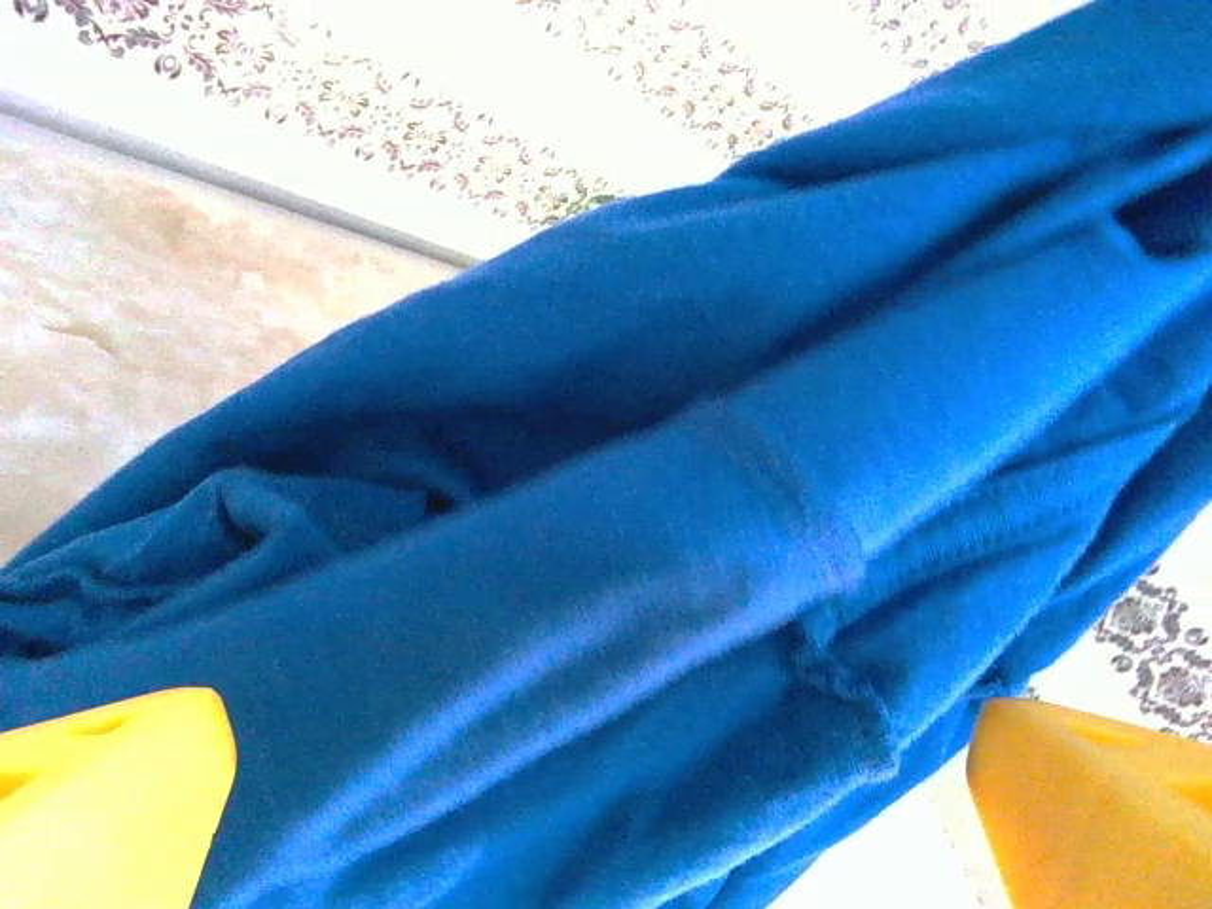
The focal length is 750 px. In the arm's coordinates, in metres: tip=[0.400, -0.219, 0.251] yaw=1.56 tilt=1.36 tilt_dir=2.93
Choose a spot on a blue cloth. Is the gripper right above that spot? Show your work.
Blue cloth: pixel (574, 629)
Going straight down, the gripper lands: below the picture
Offset right in the picture: about 0.003 m
Offset up in the picture: about 0.021 m
Picture right, in the arm's axes = (cos(yaw), sin(yaw)) = (cos(1.56), sin(1.56)) = (0.011, 1.000)
Picture up, in the arm's axes = (-sin(yaw), cos(yaw)) = (-1.000, 0.011)
Move = offset right * picture right + offset up * picture up = 0.003 * (0.011, 1.000) + 0.021 * (-1.000, 0.011) = (-0.021, 0.003) m
Target = tip + move = (0.400, -0.219) + (-0.021, 0.003) = (0.379, -0.216) m
Length of the move = sqrt((-0.021)^2 + 0.003^2) = 0.021 m
Lined up (within 0.02 m)? 0.021 >= 0.02, so no
